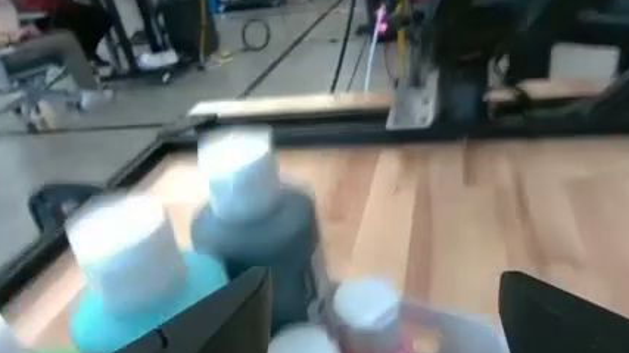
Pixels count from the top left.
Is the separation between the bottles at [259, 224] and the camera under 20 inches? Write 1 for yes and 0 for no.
1
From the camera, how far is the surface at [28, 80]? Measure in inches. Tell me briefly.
The depth is 135.9 inches.
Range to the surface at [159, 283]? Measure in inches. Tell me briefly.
Its depth is about 5.5 inches.
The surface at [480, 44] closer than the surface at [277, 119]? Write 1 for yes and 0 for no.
1
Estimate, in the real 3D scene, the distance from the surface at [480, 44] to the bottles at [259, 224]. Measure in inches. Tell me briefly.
roughly 15.3 inches
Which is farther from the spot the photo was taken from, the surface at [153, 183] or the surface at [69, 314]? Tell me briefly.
The surface at [153, 183], by depth.
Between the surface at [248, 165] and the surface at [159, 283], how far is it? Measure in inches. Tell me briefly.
approx 1.9 inches
